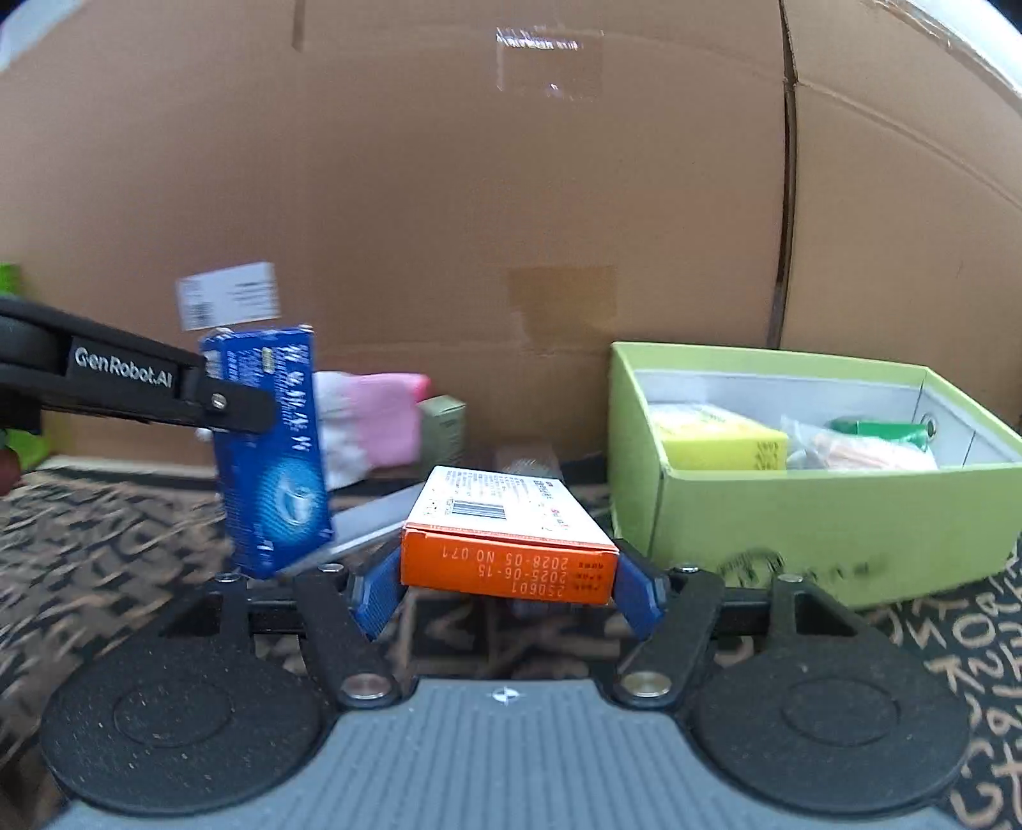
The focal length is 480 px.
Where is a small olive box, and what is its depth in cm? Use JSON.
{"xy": [444, 429], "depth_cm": 30.7}
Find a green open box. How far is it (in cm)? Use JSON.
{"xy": [810, 509], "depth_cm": 15.9}
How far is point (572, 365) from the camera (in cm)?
31.7
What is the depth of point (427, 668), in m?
0.181
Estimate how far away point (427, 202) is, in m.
0.270
